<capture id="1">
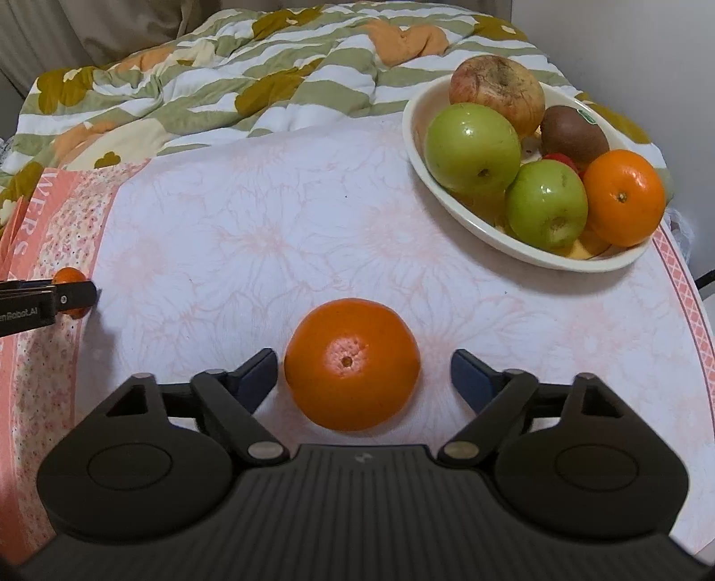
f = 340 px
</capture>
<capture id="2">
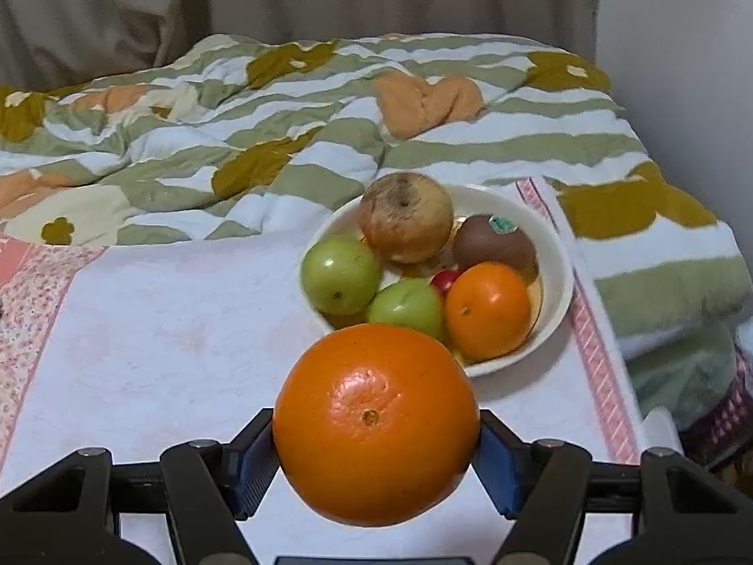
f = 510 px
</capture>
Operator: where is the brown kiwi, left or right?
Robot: right
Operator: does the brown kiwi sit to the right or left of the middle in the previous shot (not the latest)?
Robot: right
